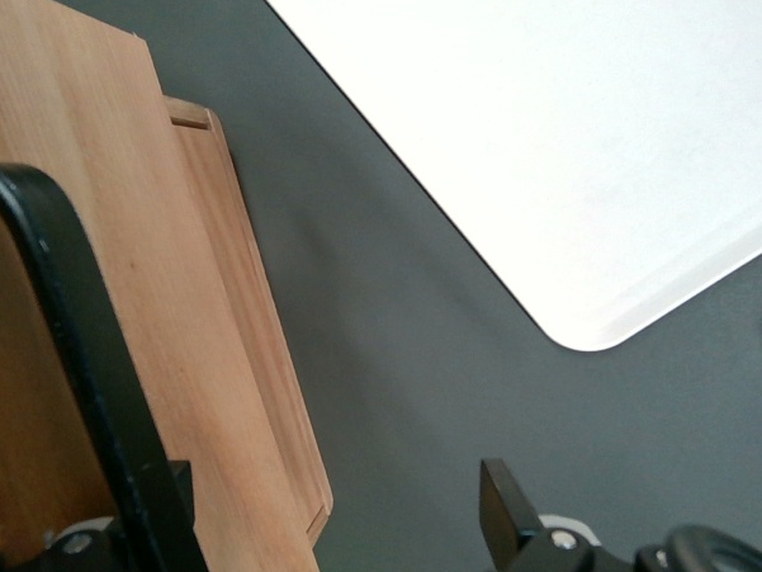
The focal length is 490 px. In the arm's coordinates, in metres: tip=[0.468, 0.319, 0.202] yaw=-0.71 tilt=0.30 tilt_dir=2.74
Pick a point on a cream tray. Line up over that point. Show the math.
Cream tray: at (559, 135)
Spot straight below the gripper: (434, 310)
Gap right in the image ≈ 0.078 m
Gap up in the image ≈ 0.119 m
Image right, in the arm's axes = (cos(yaw), sin(yaw)) = (cos(-0.71), sin(-0.71)) = (0.758, -0.652)
Image up, in the arm's axes = (-sin(yaw), cos(yaw)) = (0.652, 0.758)
Move = gap right · image right + gap up · image up = 0.078 · (0.758, -0.652) + 0.119 · (0.652, 0.758) = (0.137, 0.039) m
Goal = tip + move = (0.468, 0.319) + (0.137, 0.039) = (0.605, 0.358) m
Distance to move = √(0.137² + 0.039²) = 0.142 m
Lined up before moving (within 0.02 m)? 0.142 ≥ 0.02, so no
